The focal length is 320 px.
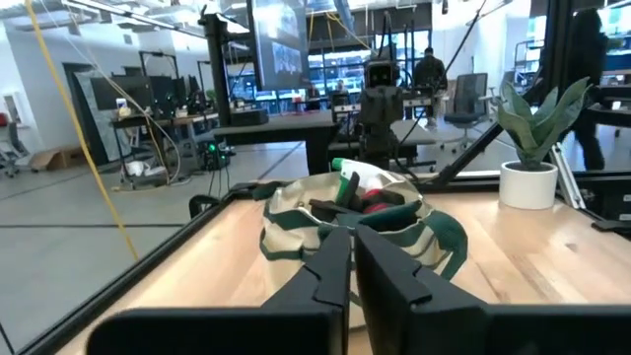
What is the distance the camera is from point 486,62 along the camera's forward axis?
421.6 cm

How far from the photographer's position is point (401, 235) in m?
0.270

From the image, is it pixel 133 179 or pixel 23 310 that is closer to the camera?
pixel 23 310

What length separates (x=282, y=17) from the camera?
4.031ft

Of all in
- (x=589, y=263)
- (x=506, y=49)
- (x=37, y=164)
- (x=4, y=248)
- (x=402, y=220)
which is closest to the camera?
(x=402, y=220)

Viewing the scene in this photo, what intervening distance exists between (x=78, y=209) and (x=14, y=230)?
541 millimetres

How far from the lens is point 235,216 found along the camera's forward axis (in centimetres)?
70.1

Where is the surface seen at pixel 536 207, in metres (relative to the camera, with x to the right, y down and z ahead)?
(0.417, 0.051, 0.604)

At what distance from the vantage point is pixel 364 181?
36.3 centimetres

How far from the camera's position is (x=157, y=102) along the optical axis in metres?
4.044

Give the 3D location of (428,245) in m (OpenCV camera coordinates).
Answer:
(0.094, 0.055, 0.272)

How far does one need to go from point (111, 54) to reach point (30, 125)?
1.703 m

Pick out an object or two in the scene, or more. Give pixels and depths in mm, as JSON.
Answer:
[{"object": "green spray bottle", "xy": [367, 177], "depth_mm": 365}]

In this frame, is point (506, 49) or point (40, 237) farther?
point (506, 49)

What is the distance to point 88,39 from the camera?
15.658 ft

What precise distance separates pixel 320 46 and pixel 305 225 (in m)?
4.746

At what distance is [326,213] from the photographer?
0.327m

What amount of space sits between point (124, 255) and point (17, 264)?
84.3 cm
